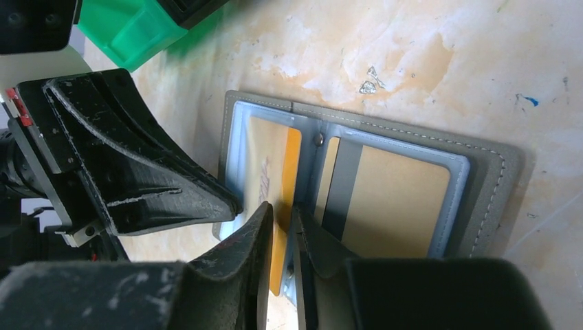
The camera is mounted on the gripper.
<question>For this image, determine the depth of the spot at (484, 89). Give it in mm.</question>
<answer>Roughly 99mm.</answer>
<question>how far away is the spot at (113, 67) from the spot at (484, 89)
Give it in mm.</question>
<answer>Estimated: 482mm.</answer>
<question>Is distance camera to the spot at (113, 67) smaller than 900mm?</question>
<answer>yes</answer>
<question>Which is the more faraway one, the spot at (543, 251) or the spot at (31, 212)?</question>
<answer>The spot at (31, 212) is farther.</answer>
